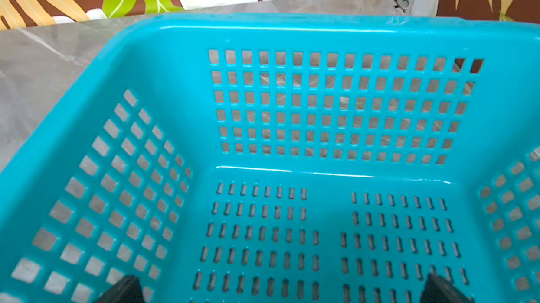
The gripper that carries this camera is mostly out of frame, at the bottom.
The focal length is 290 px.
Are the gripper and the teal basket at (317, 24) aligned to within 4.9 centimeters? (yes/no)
no
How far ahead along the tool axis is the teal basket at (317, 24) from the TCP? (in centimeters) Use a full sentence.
The fingertips would draw even with the teal basket at (317, 24) after a forward move of 11.0 centimeters.
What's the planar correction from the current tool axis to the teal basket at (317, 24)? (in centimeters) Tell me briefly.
Go 1.9 centimeters right and 6.2 centimeters up.
